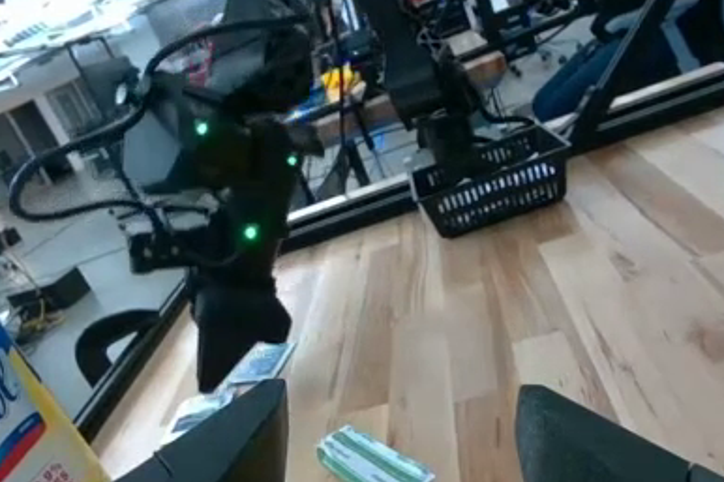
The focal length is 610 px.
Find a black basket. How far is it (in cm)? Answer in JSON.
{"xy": [469, 203], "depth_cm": 65.2}
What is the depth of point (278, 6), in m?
0.46
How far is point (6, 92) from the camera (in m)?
4.35
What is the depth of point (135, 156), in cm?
40.9
